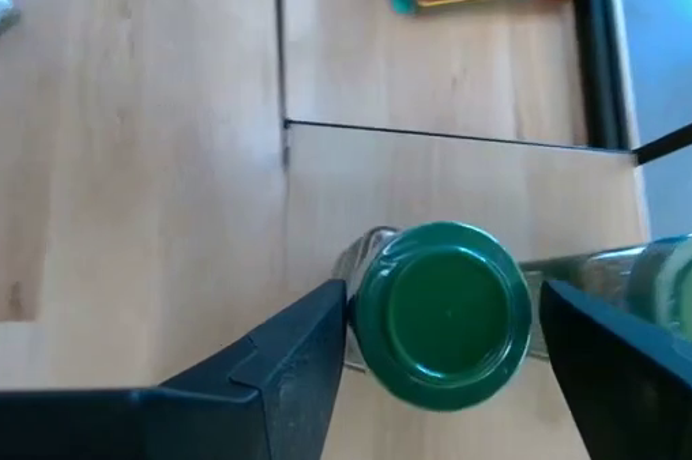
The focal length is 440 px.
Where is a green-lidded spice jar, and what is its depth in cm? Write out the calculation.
Position in the image: (437, 286)
Edge pixels: (415, 228), (469, 405)
Apparent size = sqrt((469 - 415)^2 + (405 - 228)^2) = 185 px
Actual size: about 4.2 cm
Depth = focal length * actual size / apparent size = 440 * 4.2 / 185 = 10.0 cm
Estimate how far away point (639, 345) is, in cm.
7.1
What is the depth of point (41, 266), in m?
0.214
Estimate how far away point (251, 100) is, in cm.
25.3
